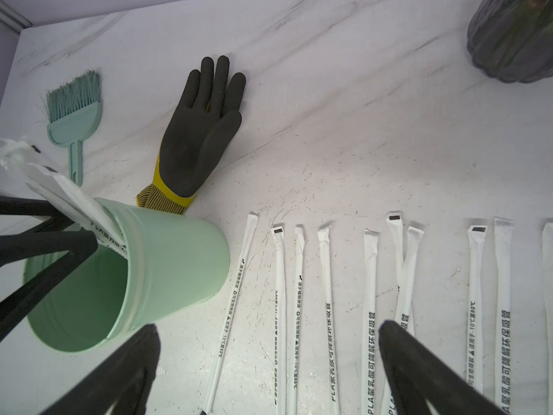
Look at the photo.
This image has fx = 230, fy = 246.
The green hand brush near (74, 115) vs the mint-green cup near (172, 265): how much deeper into the scene is the first?
0.202 meters

What distance separates pixel (223, 374) from the camera?
0.283 meters

Identify whichever of pixel (480, 16) and pixel (15, 400) lies farther from the camera.
pixel (15, 400)

What's the distance from my viewpoint to pixel (535, 163)?
0.243 meters

Is pixel (265, 175) nearer to the point the photo was taken from than pixel (318, 355)?
no

Estimate the distance from the camera to pixel (516, 82).
0.256 meters

What distance is there between the green hand brush near (74, 115) and the mint-green cup near (172, 265)?
0.393 meters

How far is it from pixel (516, 82) over to pixel (535, 163)?
0.083 meters

